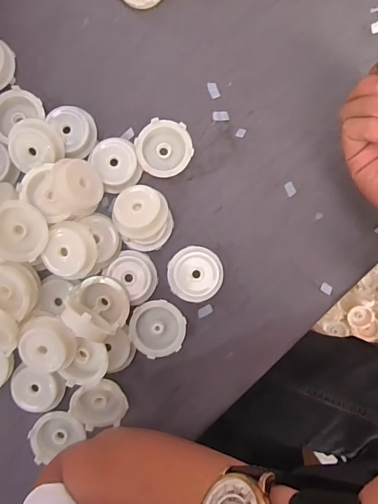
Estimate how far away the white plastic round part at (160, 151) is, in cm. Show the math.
Opposite edges: (134, 147), (193, 147)
Physical size ≈ 5.9 cm
Apparent size = 193 − 134 = 59 px
Focal length ≈ 370 px
Distance = focal length × physical size / apparent size = 370 × 5.9 / 59 = 37.0 cm
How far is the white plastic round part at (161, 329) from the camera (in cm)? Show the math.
Opposite edges: (158, 299), (158, 358)
Physical size ≈ 5.8 cm
Apparent size = 358 − 299 = 59 px
Distance = focal length × physical size / apparent size = 370 × 5.8 / 59 = 36.4 cm
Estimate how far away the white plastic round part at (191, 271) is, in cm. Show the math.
Opposite edges: (195, 245), (195, 303)
Physical size ≈ 5.7 cm
Apparent size = 303 − 245 = 58 px
Distance = focal length × physical size / apparent size = 370 × 5.7 / 58 = 36.4 cm
